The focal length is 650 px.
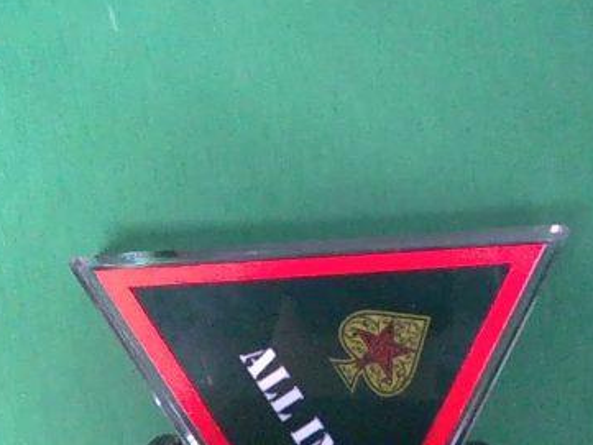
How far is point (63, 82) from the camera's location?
0.100 m

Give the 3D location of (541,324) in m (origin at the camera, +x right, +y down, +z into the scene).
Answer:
(0.036, 0.015, 0.093)

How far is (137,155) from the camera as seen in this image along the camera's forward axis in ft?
0.323

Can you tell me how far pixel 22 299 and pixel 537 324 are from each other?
0.077 meters

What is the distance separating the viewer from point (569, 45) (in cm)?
9.4

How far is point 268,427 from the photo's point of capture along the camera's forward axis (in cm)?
8.3

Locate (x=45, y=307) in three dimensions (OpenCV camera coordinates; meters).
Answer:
(-0.038, 0.013, 0.098)

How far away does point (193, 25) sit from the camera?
99 millimetres

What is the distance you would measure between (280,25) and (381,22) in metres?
0.015

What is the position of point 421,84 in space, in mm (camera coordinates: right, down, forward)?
(19, -20, 96)

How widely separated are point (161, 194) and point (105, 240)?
0.036 ft

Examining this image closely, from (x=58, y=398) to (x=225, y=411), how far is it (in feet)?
0.100

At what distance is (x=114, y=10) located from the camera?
0.100 metres

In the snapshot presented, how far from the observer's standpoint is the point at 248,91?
97mm

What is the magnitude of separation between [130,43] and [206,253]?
1.43 inches

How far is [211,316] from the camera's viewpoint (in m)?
0.084

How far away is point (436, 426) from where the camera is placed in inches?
3.22
